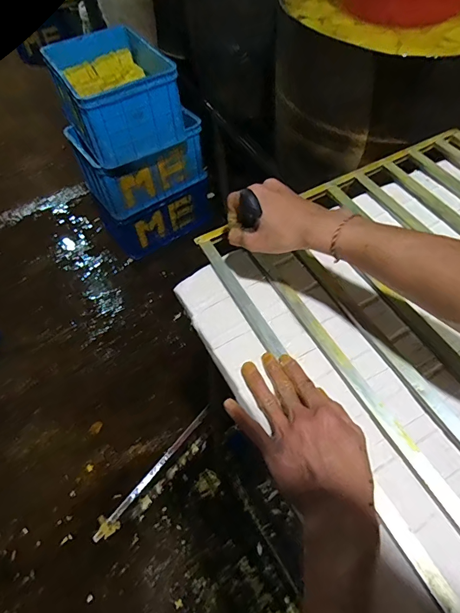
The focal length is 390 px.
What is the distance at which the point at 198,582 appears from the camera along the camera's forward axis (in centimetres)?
114.7

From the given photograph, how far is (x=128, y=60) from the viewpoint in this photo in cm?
156.0

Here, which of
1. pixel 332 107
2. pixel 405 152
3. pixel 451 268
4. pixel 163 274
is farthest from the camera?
pixel 163 274

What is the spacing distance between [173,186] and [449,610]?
5.390ft

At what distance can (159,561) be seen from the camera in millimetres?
1173

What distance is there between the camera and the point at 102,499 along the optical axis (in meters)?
1.302

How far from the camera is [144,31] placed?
1.735 metres

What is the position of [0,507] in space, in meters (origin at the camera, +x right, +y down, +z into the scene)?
(-0.727, 0.638, 1.237)

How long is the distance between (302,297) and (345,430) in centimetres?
17.8

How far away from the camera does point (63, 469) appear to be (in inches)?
51.60

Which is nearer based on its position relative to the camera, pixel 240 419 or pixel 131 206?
pixel 240 419

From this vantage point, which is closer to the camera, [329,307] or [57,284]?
[329,307]

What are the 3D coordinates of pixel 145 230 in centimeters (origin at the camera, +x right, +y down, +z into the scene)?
(-38.5, -34.6, 177.6)

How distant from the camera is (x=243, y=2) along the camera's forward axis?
1.183 metres

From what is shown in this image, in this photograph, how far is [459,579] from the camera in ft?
1.058

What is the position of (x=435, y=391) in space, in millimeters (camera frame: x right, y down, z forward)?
(212, 87, 402)

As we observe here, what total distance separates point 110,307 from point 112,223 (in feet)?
1.239

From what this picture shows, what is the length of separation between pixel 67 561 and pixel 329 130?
142.3cm

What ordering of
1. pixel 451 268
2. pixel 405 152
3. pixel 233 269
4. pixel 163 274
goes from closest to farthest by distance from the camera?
1. pixel 451 268
2. pixel 233 269
3. pixel 405 152
4. pixel 163 274

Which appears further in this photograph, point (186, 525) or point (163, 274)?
point (163, 274)

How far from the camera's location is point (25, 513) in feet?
4.015

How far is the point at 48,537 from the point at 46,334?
72.8cm

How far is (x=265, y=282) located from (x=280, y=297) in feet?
0.094
